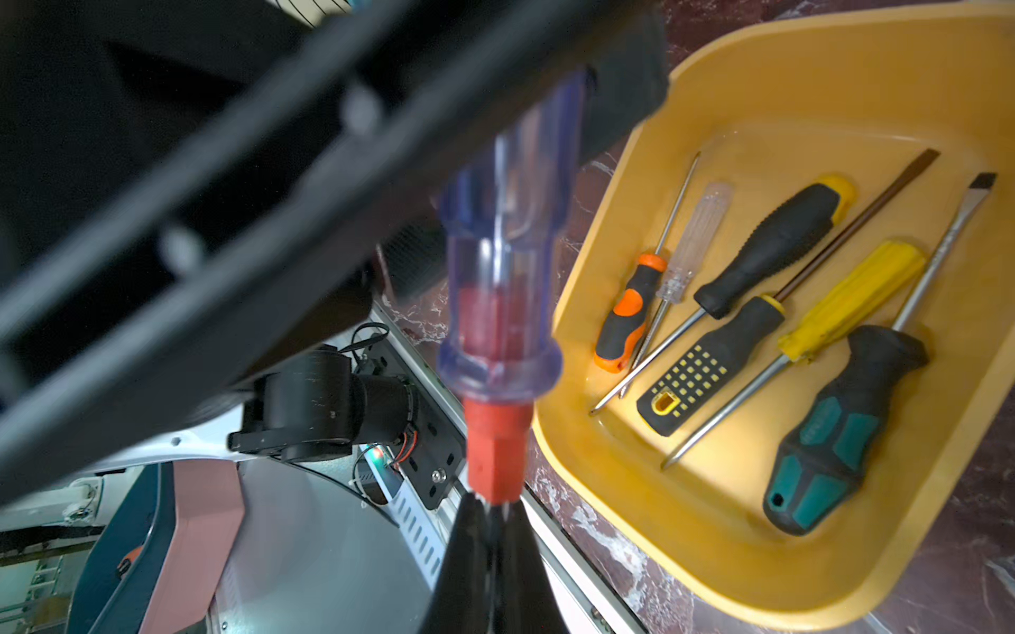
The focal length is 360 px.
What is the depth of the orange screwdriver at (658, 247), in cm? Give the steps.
True span ≈ 14.2 cm
Opposite edges: (604, 370), (694, 170)
Span in pixels = √((694 − 604)² + (370 − 170)²) = 219 px
Distance = focal length × true span / span in pixels = 360 × 14.2 / 219 = 23.3 cm
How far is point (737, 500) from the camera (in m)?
0.200
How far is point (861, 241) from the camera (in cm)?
18.7
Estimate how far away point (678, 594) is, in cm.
21.3
